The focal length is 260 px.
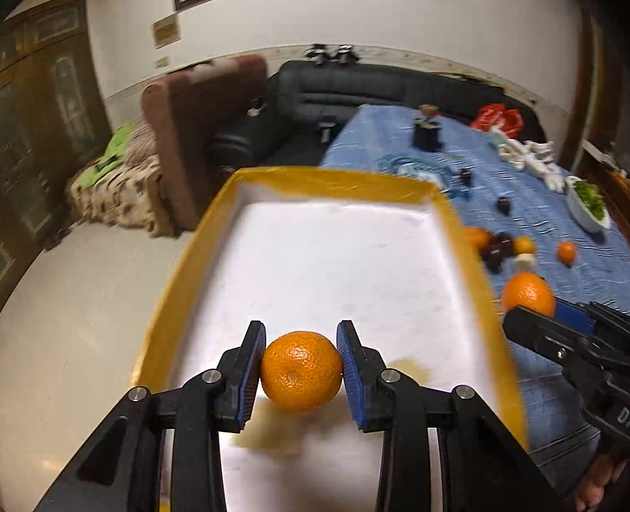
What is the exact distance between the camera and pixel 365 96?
1250mm

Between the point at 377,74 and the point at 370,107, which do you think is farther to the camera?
the point at 377,74

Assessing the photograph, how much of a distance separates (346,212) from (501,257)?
0.18 m

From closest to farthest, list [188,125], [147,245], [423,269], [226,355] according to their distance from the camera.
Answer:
[226,355] → [423,269] → [188,125] → [147,245]

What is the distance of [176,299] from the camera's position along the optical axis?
0.15 m

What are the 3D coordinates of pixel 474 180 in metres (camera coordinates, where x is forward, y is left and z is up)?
(0.363, -0.278, 0.131)

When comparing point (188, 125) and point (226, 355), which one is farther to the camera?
point (188, 125)

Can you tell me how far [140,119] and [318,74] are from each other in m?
1.60

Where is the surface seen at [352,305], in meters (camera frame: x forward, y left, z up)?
(0.193, -0.029, -0.038)

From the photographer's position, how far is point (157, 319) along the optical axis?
131 millimetres

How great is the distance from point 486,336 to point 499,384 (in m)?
0.04

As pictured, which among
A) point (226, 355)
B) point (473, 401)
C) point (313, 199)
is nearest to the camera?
point (473, 401)

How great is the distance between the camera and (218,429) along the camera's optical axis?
60mm

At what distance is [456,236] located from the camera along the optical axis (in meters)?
0.21

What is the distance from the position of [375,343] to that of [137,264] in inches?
59.82

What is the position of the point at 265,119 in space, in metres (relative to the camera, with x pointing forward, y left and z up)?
(1.266, 0.267, 0.767)

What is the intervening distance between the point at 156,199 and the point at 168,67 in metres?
1.45

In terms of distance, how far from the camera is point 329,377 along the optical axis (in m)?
0.09

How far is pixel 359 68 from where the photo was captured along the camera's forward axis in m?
1.20

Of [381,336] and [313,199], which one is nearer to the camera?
[381,336]

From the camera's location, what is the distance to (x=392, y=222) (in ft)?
0.87

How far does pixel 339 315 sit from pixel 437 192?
0.17 m

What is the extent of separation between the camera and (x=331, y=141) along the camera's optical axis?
129.5 cm
